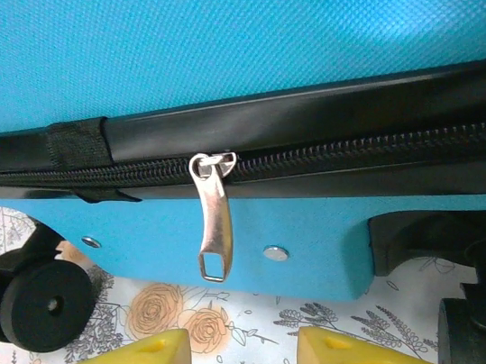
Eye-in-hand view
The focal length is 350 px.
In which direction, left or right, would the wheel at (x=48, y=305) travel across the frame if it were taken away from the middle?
left
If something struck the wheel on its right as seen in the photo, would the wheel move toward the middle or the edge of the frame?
the edge
